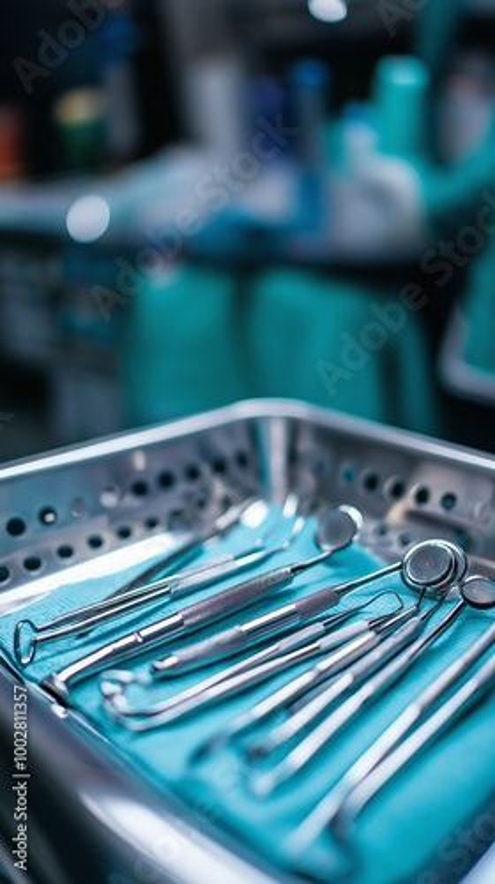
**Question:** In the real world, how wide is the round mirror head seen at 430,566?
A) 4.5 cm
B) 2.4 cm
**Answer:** B) 2.4 cm

